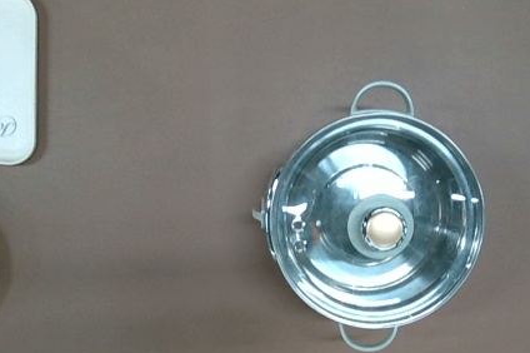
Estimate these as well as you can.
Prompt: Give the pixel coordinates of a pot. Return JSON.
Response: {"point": [376, 234]}

